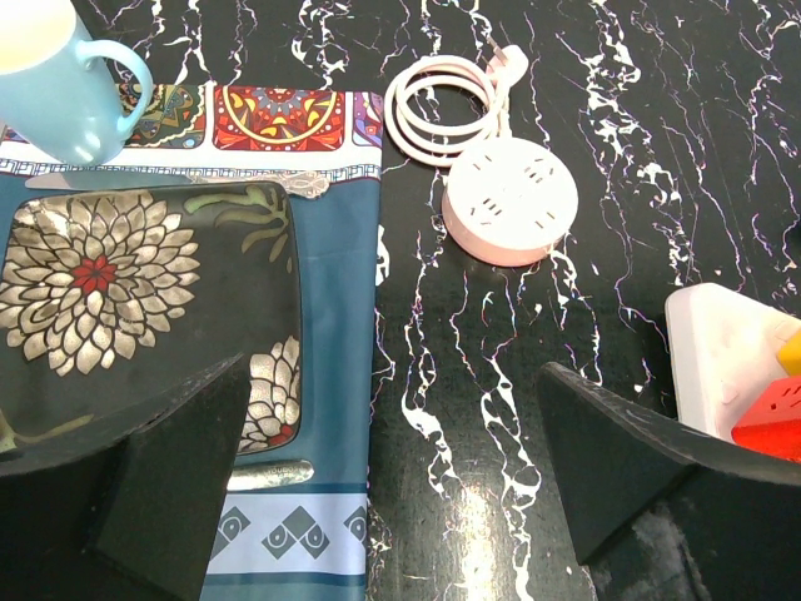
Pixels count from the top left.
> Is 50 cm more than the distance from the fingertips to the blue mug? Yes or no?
Yes.
